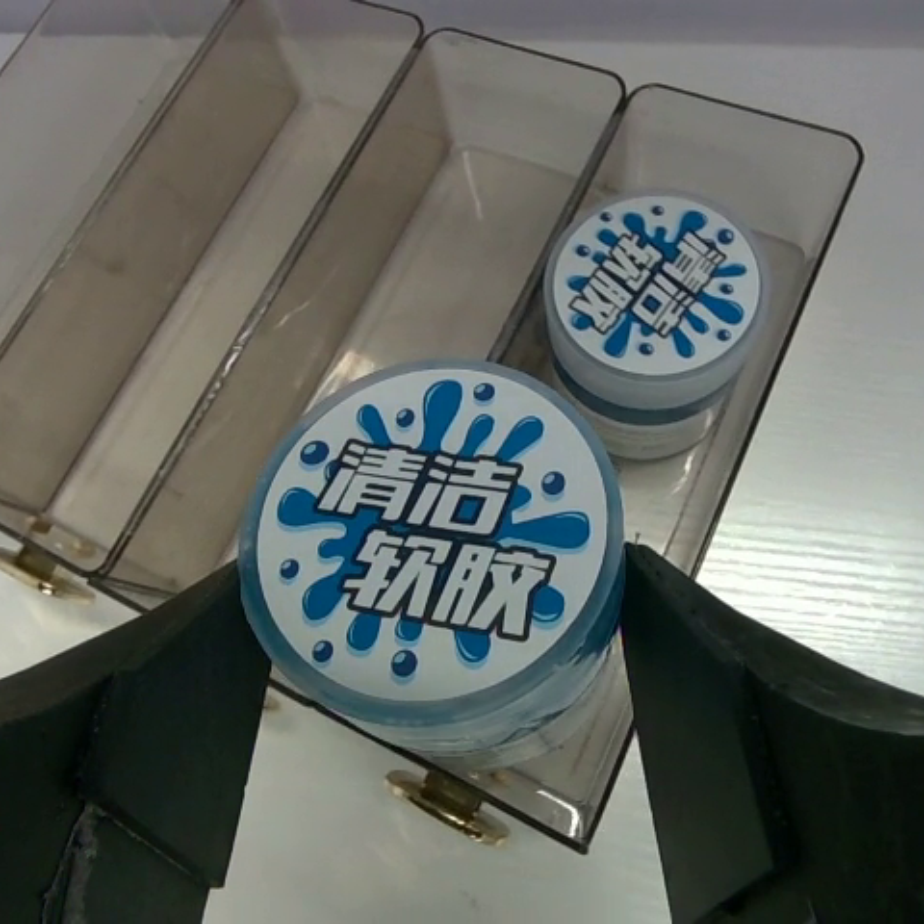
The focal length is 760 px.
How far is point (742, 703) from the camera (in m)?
0.07
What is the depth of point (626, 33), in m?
0.34
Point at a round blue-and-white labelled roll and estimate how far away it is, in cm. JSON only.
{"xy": [430, 539], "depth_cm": 12.3}
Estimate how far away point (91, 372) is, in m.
0.30
